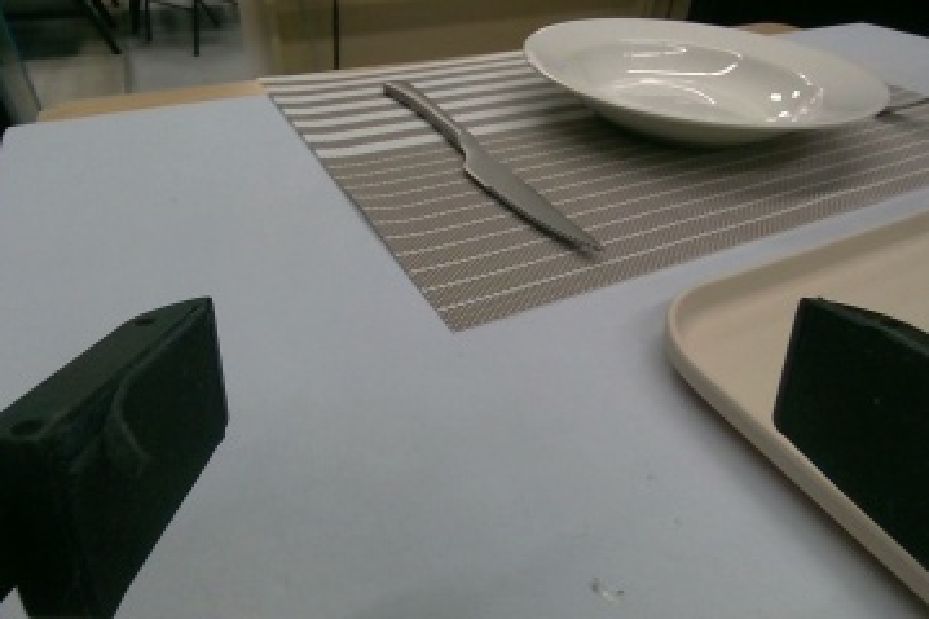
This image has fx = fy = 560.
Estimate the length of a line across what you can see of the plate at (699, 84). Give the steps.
True size: about 18.9 cm
Edges: (530, 60), (878, 110)
Size in the image = sqrt((878 - 530)^2 + (110 - 60)^2) = 352 px
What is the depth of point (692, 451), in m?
0.165
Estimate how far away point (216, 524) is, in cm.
14.2
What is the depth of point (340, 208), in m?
0.264
